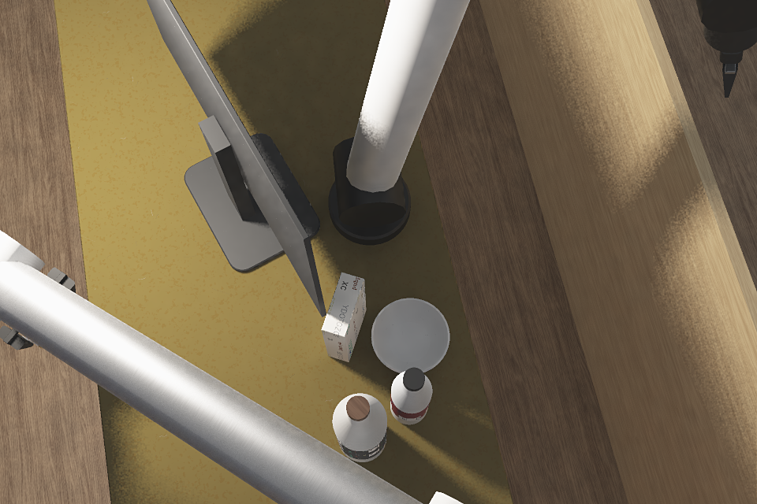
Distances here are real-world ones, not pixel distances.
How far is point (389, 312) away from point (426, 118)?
3.149 ft

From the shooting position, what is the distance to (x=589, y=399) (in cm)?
205.3

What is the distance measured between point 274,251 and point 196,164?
0.704 feet

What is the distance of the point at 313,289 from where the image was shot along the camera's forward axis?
1223 millimetres

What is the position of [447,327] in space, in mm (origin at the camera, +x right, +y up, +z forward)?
(110, -120, 1418)

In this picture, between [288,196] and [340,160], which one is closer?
[340,160]

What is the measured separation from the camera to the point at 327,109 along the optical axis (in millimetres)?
1598

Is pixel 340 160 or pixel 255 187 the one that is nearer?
pixel 255 187

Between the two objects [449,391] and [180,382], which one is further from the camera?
[449,391]

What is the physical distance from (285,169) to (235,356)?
1.103 feet

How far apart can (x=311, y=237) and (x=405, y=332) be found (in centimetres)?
23.0

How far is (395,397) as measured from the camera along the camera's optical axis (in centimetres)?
128.2

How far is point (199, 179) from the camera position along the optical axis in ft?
5.063

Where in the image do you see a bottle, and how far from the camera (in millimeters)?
[360,427], 1179 millimeters

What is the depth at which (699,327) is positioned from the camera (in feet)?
4.589

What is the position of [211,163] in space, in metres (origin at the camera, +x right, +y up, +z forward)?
(-0.291, 0.155, 1.553)

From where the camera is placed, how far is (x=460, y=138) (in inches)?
89.43

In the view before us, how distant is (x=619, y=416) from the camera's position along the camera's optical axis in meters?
1.914
